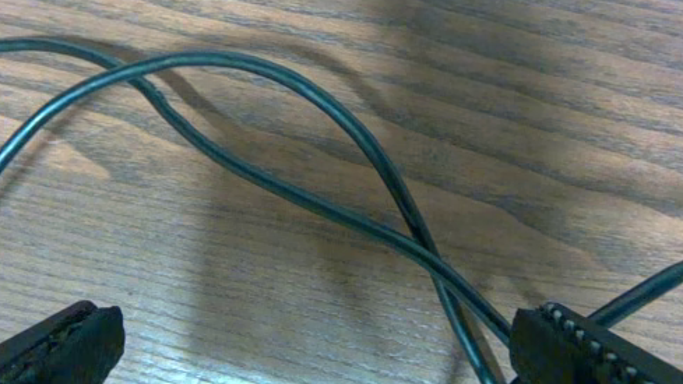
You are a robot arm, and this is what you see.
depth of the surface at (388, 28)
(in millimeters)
That's 155 millimetres.
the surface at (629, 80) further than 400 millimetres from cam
No
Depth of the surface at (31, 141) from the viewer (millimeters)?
Around 152 millimetres.
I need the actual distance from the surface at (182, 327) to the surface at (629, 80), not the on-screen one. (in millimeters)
Around 168 millimetres.
